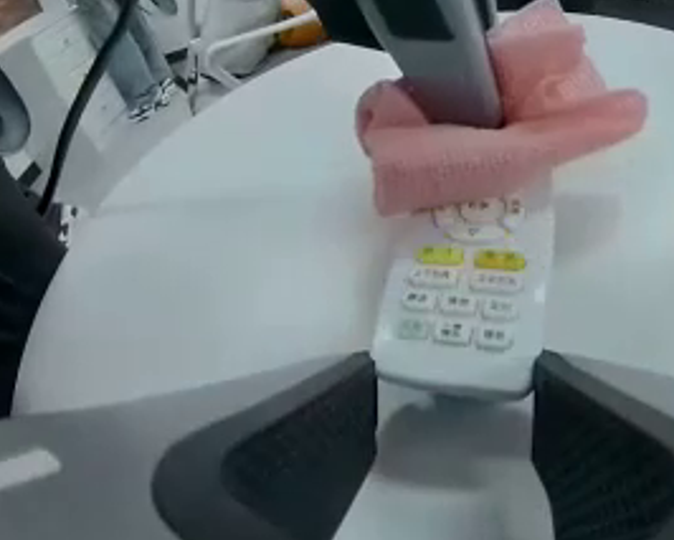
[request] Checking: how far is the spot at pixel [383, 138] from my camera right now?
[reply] 13.5 centimeters
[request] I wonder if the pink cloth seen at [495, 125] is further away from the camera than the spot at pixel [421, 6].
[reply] yep
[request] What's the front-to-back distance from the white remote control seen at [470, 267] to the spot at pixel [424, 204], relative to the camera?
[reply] 2.1 centimeters
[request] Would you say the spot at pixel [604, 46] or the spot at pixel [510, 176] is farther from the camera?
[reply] the spot at pixel [604, 46]
